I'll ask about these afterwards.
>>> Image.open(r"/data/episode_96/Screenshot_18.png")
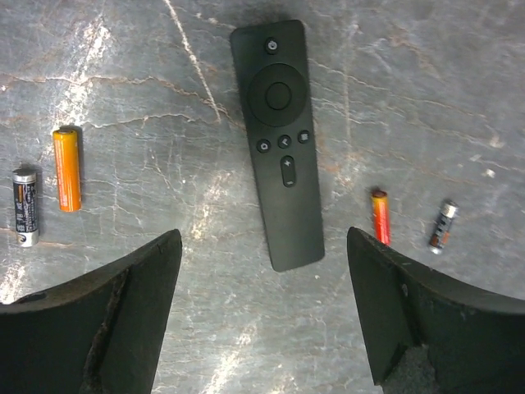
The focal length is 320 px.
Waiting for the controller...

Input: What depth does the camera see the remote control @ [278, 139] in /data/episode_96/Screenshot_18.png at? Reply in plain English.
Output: Looking through the camera, the remote control @ [278, 139] in /data/episode_96/Screenshot_18.png is about 180 mm away.
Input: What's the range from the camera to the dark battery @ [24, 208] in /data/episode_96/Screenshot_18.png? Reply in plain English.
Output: The dark battery @ [24, 208] in /data/episode_96/Screenshot_18.png sits 167 mm from the camera.
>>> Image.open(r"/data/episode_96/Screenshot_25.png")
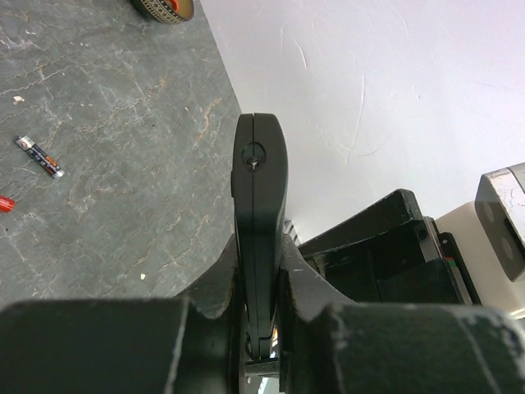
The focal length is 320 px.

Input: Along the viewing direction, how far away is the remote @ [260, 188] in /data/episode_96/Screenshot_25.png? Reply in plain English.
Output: The remote @ [260, 188] in /data/episode_96/Screenshot_25.png lies at roughly 78 mm from the camera.
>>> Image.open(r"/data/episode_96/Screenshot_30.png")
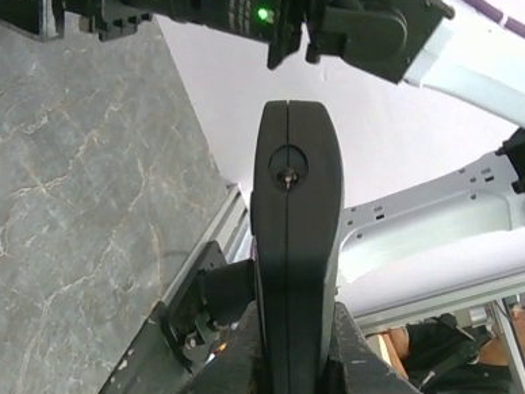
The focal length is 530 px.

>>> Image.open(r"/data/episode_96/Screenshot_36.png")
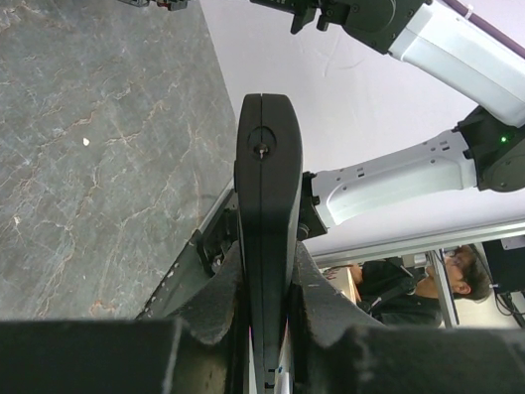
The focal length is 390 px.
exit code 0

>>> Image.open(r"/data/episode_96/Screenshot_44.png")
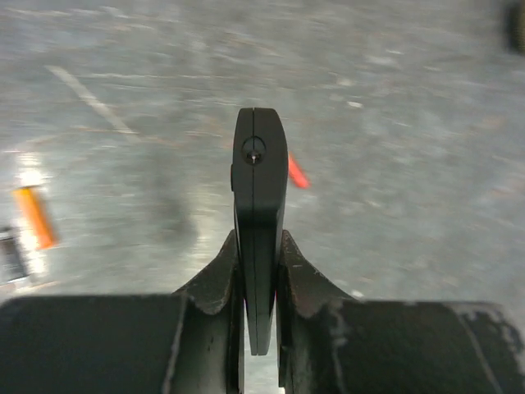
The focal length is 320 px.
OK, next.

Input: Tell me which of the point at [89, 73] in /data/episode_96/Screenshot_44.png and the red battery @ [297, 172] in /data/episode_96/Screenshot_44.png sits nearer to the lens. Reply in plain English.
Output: The point at [89, 73] in /data/episode_96/Screenshot_44.png and the red battery @ [297, 172] in /data/episode_96/Screenshot_44.png differ in depth, and the closer of them is the point at [89, 73] in /data/episode_96/Screenshot_44.png.
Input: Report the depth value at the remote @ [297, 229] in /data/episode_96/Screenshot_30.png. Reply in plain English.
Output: The remote @ [297, 229] in /data/episode_96/Screenshot_30.png appears at a camera distance of 79 mm.
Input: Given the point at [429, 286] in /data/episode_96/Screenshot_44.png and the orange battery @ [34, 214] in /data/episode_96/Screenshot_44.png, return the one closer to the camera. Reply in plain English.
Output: Between the point at [429, 286] in /data/episode_96/Screenshot_44.png and the orange battery @ [34, 214] in /data/episode_96/Screenshot_44.png, the lens is nearest to the orange battery @ [34, 214] in /data/episode_96/Screenshot_44.png.
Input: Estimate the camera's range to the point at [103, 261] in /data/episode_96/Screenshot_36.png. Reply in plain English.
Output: Along the camera's viewing axis, the point at [103, 261] in /data/episode_96/Screenshot_36.png is 314 mm out.
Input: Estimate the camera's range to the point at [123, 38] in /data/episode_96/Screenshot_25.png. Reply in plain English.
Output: The distance between the camera and the point at [123, 38] in /data/episode_96/Screenshot_25.png comes out to 425 mm.
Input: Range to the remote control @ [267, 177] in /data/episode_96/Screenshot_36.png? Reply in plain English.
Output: Measured from the camera, the remote control @ [267, 177] in /data/episode_96/Screenshot_36.png is 79 mm away.
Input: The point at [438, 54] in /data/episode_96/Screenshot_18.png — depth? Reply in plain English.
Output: The picture puts the point at [438, 54] in /data/episode_96/Screenshot_18.png at a depth of 196 mm.
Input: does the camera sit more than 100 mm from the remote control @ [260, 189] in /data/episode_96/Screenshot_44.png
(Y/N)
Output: N
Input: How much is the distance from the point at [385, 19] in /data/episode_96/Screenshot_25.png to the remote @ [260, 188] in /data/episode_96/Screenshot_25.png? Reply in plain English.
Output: Measured point to point, the point at [385, 19] in /data/episode_96/Screenshot_25.png and the remote @ [260, 188] in /data/episode_96/Screenshot_25.png are 712 mm apart.
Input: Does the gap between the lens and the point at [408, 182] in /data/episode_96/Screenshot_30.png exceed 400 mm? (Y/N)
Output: Y
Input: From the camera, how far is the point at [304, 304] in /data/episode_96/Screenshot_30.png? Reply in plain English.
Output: The point at [304, 304] in /data/episode_96/Screenshot_30.png lies at roughly 83 mm from the camera.
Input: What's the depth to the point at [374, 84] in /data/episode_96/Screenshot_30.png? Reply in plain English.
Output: The distance between the camera and the point at [374, 84] in /data/episode_96/Screenshot_30.png comes out to 781 mm.
